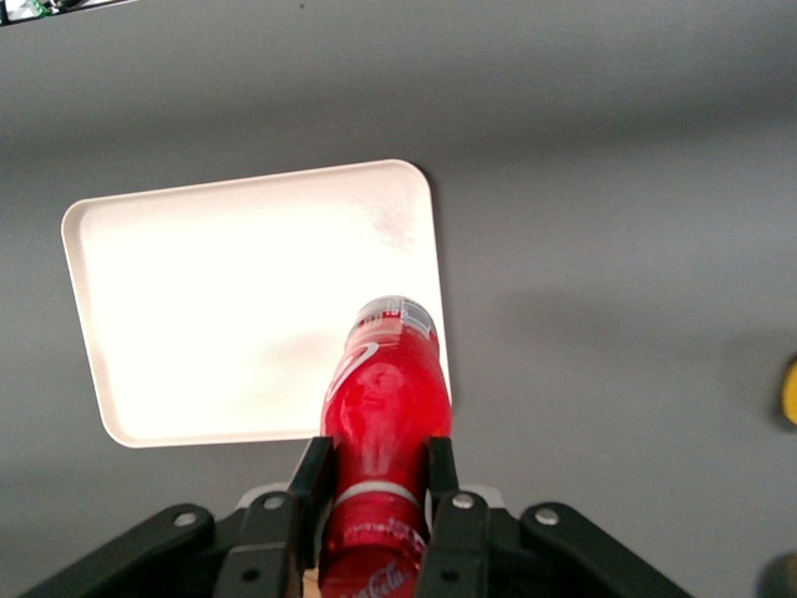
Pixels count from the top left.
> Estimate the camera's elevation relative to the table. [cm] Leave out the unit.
46.0
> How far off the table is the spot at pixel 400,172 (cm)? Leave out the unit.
0.0
